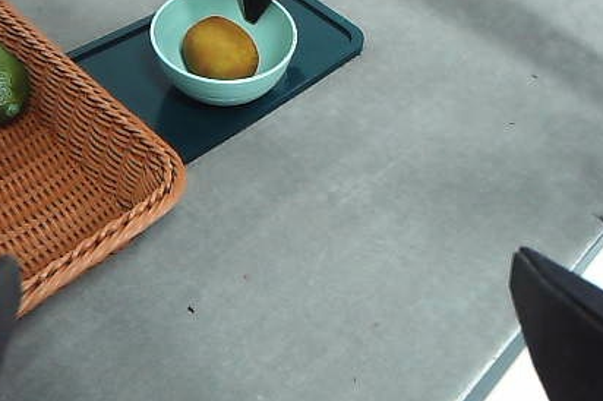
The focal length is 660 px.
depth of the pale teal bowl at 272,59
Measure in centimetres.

~57.6 centimetres

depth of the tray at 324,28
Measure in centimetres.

~65.0 centimetres

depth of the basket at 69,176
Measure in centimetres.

~49.5 centimetres

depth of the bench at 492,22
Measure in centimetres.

~68.3 centimetres

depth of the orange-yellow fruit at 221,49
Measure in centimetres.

~54.8 centimetres

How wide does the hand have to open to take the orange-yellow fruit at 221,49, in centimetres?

~6.4 centimetres

